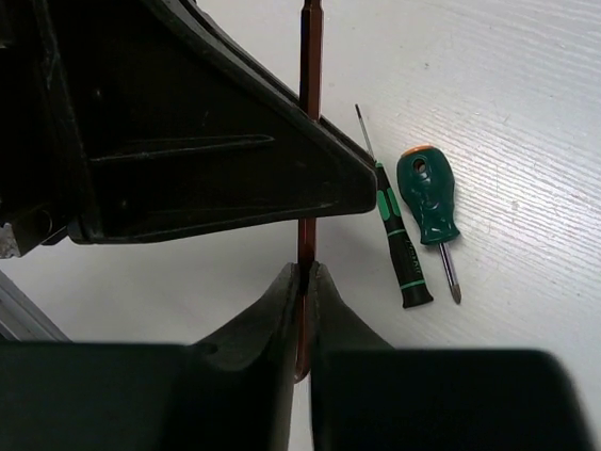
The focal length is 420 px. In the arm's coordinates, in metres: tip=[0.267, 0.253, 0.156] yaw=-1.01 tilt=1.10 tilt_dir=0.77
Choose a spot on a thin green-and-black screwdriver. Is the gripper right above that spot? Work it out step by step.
Thin green-and-black screwdriver: at (403, 253)
Where the gripper would land: (396, 288)
Error right in the picture ≈ 0.009 m
Error up in the picture ≈ 0.022 m
Picture right, in the arm's axes = (cos(yaw), sin(yaw)) = (cos(-1.01), sin(-1.01)) = (0.532, -0.847)
Picture up, in the arm's axes = (-sin(yaw), cos(yaw)) = (0.847, 0.532)
Move = error right * picture right + error up * picture up = 0.009 * (0.532, -0.847) + 0.022 * (0.847, 0.532) = (0.023, 0.004) m
Target = tip + move = (0.267, 0.253) + (0.023, 0.004) = (0.290, 0.257) m
Distance to move = sqrt(0.023^2 + 0.004^2) = 0.023 m
Lined up (within 0.02 m)? 0.023 >= 0.02, so no
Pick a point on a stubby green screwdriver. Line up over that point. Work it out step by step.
Stubby green screwdriver: at (424, 171)
Where the gripper would land: (396, 288)
Error right in the picture ≈ 0.026 m
Error up in the picture ≈ 0.068 m
Picture right, in the arm's axes = (cos(yaw), sin(yaw)) = (cos(-1.01), sin(-1.01)) = (0.532, -0.847)
Picture up, in the arm's axes = (-sin(yaw), cos(yaw)) = (0.847, 0.532)
Move = error right * picture right + error up * picture up = 0.026 * (0.532, -0.847) + 0.068 * (0.847, 0.532) = (0.071, 0.014) m
Target = tip + move = (0.267, 0.253) + (0.071, 0.014) = (0.338, 0.267) m
Distance to move = sqrt(0.071^2 + 0.014^2) = 0.072 m
Lined up before the move (within 0.02 m)? 0.072 >= 0.02, so no
